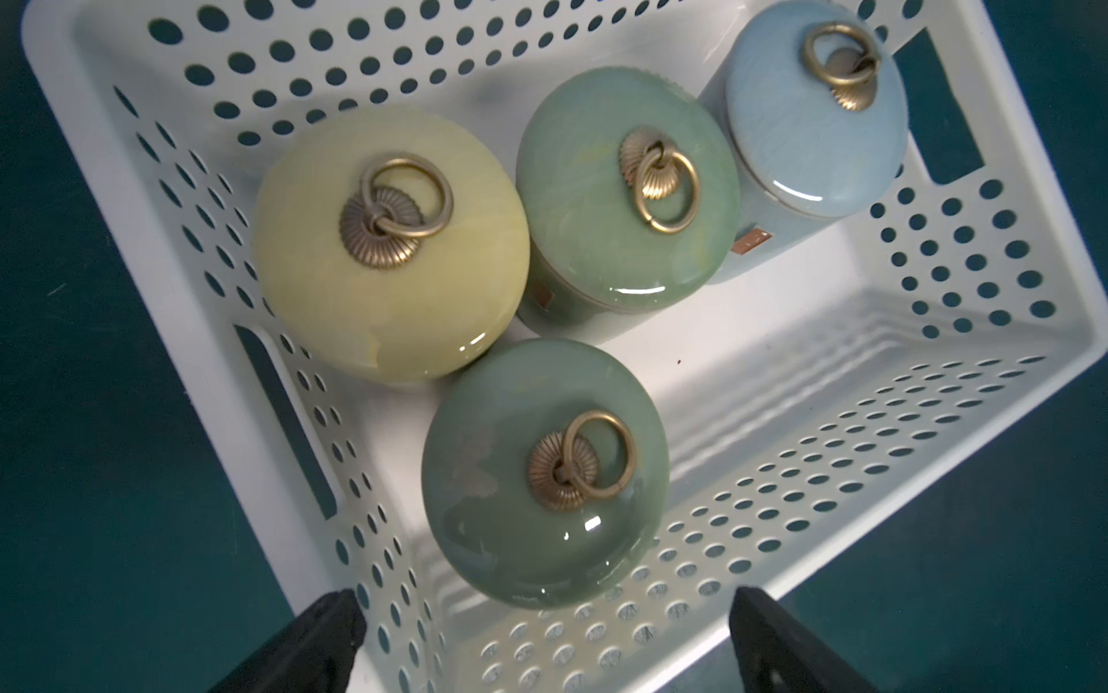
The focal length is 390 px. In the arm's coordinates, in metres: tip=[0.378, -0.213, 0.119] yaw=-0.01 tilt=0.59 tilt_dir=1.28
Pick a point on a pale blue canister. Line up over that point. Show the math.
Pale blue canister: at (815, 114)
Spot straight below the gripper: (537, 568)
Error right in the image ≈ 0.095 m
Error up in the image ≈ 0.137 m
Image right, in the arm's axes = (cos(yaw), sin(yaw)) = (cos(-0.01), sin(-0.01)) = (1.000, -0.010)
Image up, in the arm's axes = (-sin(yaw), cos(yaw)) = (0.010, 1.000)
Move = error right * image right + error up * image up = 0.095 * (1.000, -0.010) + 0.137 * (0.010, 1.000) = (0.096, 0.136) m
Goal = tip + move = (0.378, -0.213) + (0.096, 0.136) = (0.474, -0.077) m
Distance to move = sqrt(0.096^2 + 0.136^2) = 0.166 m
Lined up before moving (within 0.02 m)? 0.166 >= 0.02, so no
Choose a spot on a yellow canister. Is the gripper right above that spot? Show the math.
Yellow canister: at (390, 246)
Spot straight below the gripper: (537, 568)
Error right in the image ≈ -0.041 m
Error up in the image ≈ 0.083 m
Image right, in the arm's axes = (cos(yaw), sin(yaw)) = (cos(-0.01), sin(-0.01)) = (1.000, -0.010)
Image up, in the arm's axes = (-sin(yaw), cos(yaw)) = (0.010, 1.000)
Move = error right * image right + error up * image up = -0.041 * (1.000, -0.010) + 0.083 * (0.010, 1.000) = (-0.040, 0.083) m
Goal = tip + move = (0.378, -0.213) + (-0.040, 0.083) = (0.338, -0.130) m
Distance to move = sqrt((-0.040)^2 + 0.083^2) = 0.092 m
Lined up (within 0.02 m)? 0.092 >= 0.02, so no
